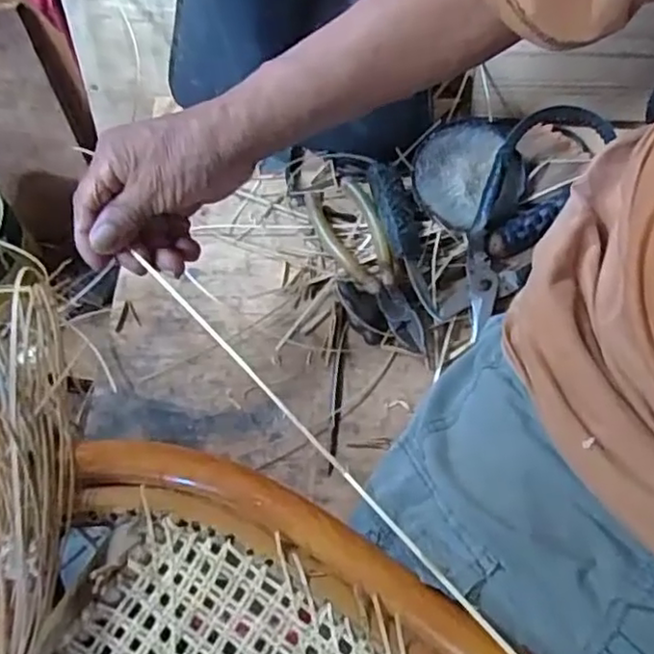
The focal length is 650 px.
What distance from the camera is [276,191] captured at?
566mm

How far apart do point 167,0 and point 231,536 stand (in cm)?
48.6

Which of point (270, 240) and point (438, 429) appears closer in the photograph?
point (438, 429)

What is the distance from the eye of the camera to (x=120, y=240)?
15.72 inches

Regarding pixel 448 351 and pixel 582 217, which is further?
pixel 448 351

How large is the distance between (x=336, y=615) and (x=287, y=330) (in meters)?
0.22

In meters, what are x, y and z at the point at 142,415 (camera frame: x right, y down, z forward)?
(-0.136, 0.063, 0.502)

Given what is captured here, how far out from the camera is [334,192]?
1.868 feet

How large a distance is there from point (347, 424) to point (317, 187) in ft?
0.70

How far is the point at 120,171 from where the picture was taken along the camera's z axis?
15.37 inches

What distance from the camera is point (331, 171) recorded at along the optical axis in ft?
1.89

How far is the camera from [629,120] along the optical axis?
1.871 feet

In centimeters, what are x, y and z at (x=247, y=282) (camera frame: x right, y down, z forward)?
(-6.4, -4.0, 54.1)

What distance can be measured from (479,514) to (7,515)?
0.25 m

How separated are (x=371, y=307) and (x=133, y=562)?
9.43 inches

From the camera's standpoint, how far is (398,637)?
368 millimetres

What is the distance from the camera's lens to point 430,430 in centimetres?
42.4

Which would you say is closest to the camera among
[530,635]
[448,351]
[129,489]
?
[530,635]

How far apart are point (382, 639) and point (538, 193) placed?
36.5 cm

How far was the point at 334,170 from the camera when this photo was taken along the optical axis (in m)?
0.57

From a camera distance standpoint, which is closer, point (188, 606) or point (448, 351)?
point (188, 606)

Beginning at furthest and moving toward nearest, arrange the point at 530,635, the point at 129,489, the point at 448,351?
the point at 448,351
the point at 129,489
the point at 530,635

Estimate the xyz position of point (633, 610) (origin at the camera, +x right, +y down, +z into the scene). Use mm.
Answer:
(160, 145, 343)
